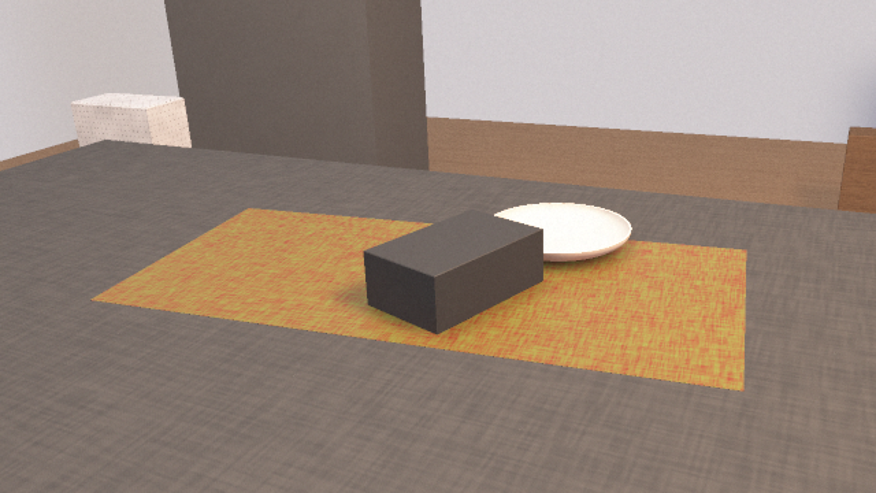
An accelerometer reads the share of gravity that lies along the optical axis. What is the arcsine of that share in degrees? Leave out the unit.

22

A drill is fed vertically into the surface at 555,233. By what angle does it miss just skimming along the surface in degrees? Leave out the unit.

90

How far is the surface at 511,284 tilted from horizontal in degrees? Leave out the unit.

90

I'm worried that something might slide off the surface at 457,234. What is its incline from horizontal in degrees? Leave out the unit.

0

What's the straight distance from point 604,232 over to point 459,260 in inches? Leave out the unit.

10.1

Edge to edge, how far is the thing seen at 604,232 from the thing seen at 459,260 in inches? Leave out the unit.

0.4

